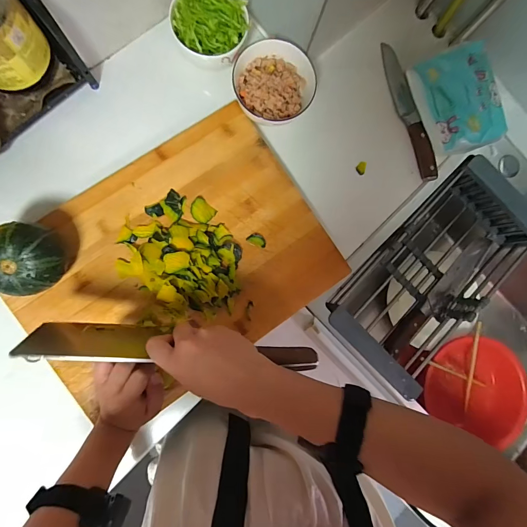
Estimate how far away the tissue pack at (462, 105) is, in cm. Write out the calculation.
Edges: (442, 52), (474, 149)
Actual span across the line of sight ≈ 15.4 cm
Apparent span = √((474 - 442)² + (149 - 52)²) = 102 px
Focal length ≈ 330 px
Distance from the camera = focal length · actual span / apparent span = 330 · 15.4 / 102 = 49.8 cm
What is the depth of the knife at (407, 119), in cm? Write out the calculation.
Edges: (381, 43), (433, 180)
Actual span across the line of sight ≈ 23.0 cm
Apparent span = √((433 - 381)² + (180 - 43)²) = 147 px
Distance from the camera = focal length · actual span / apparent span = 330 · 23.0 / 147 = 51.6 cm
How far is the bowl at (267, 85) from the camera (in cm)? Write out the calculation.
Edges: (274, 38), (274, 125)
Actual span across the line of sight ≈ 12.5 cm
Apparent span = 125 - 38 = 87 px
Distance from the camera = focal length · actual span / apparent span = 330 · 12.5 / 87 = 47.4 cm
